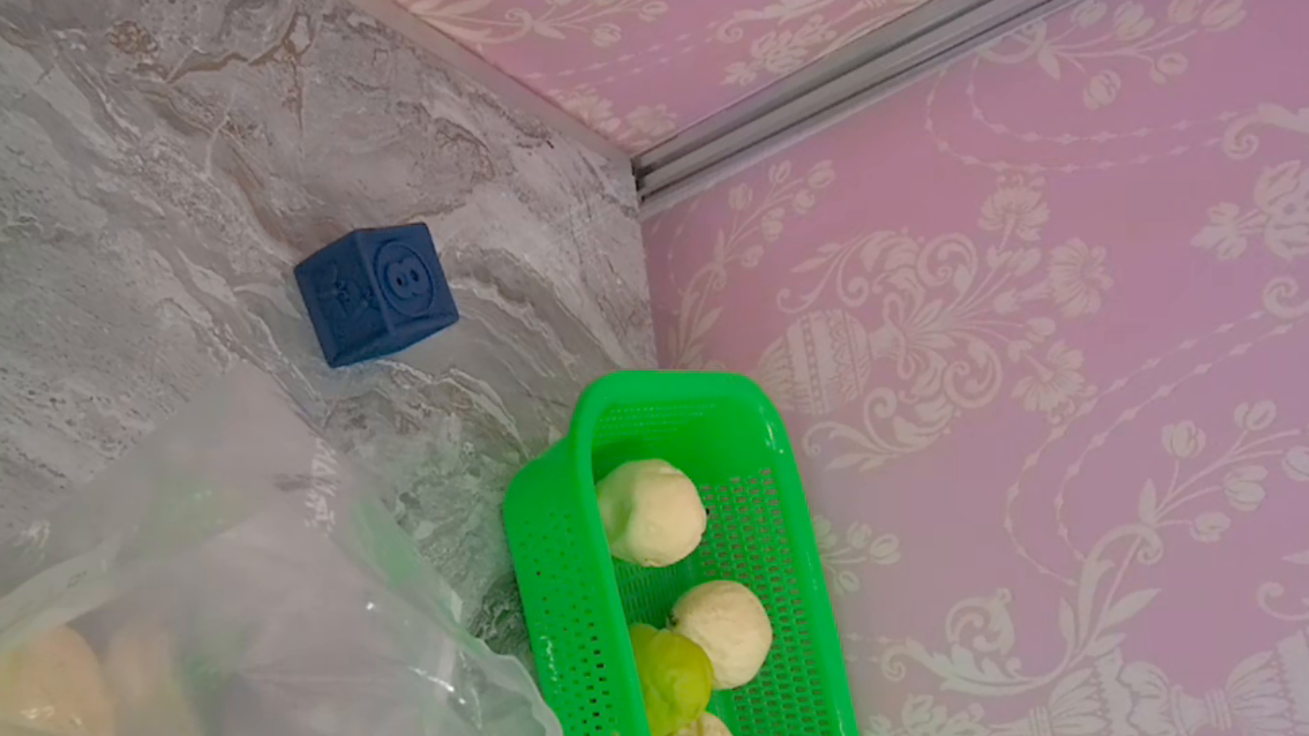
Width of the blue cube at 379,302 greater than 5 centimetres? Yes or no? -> Yes
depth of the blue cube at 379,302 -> 0.456 metres
